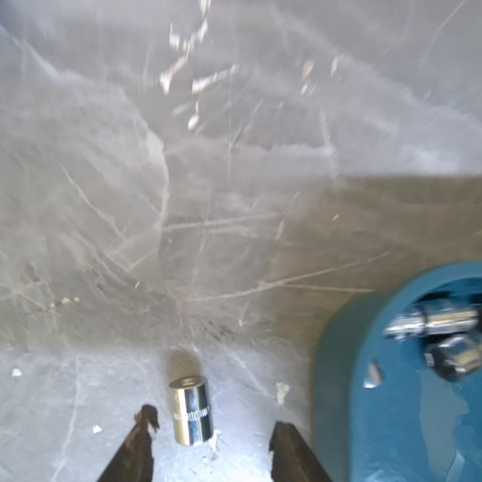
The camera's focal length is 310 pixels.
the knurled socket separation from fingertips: 5 cm
